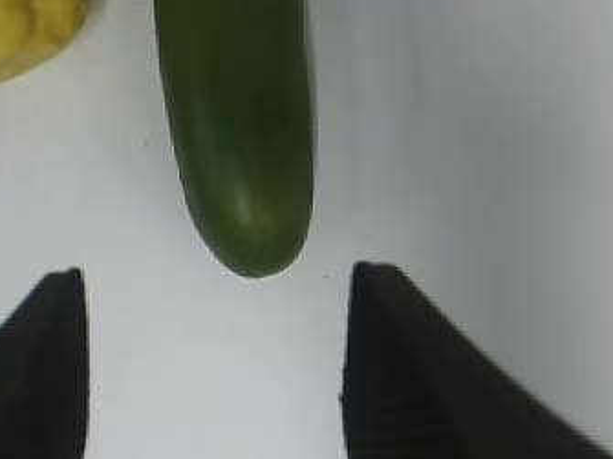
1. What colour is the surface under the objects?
The surface is white or light grey.
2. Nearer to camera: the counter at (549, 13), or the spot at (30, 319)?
the spot at (30, 319)
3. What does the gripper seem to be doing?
Reaching towards a long vegetable
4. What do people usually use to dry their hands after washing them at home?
A towel
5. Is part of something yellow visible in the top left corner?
Yes, it is
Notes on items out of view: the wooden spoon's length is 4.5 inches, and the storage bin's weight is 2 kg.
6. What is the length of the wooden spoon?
4.5 inches
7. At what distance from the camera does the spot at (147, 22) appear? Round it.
29 cm
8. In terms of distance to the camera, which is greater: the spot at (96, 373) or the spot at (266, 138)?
the spot at (96, 373)
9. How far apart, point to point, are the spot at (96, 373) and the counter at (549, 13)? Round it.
19 cm
